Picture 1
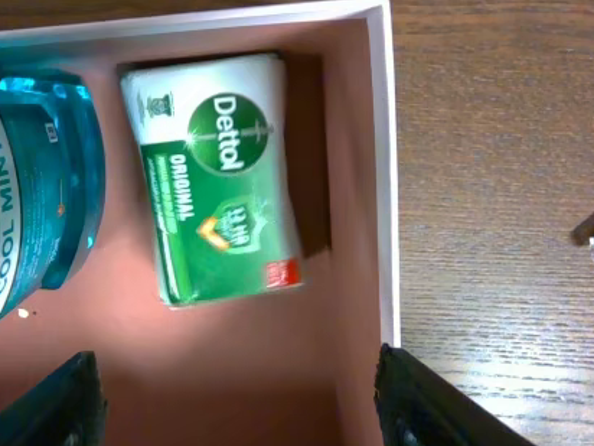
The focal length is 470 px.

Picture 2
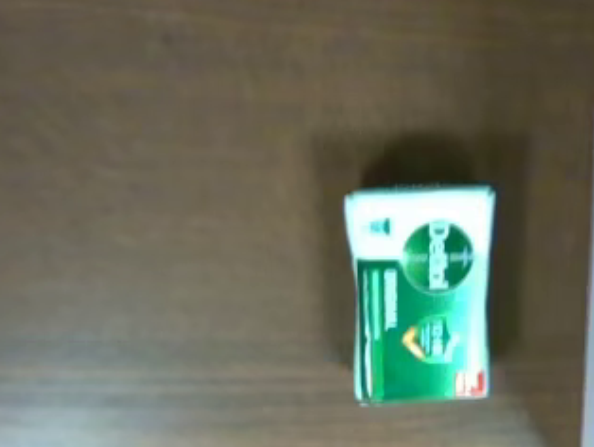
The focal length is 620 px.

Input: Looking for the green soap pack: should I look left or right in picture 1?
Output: left
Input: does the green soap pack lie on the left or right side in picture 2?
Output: right
